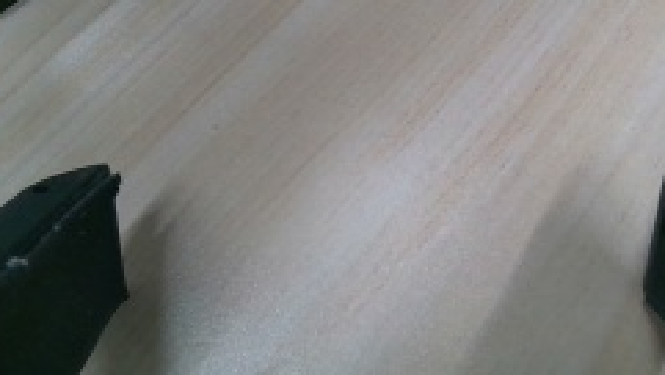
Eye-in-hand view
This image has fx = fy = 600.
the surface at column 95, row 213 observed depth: 3.1in
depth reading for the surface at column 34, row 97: 4.5in
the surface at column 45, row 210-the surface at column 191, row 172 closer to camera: the surface at column 45, row 210
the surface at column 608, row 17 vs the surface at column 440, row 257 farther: the surface at column 608, row 17
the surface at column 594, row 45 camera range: 4.9in
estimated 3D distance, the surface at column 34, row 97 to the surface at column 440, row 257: 3.2in
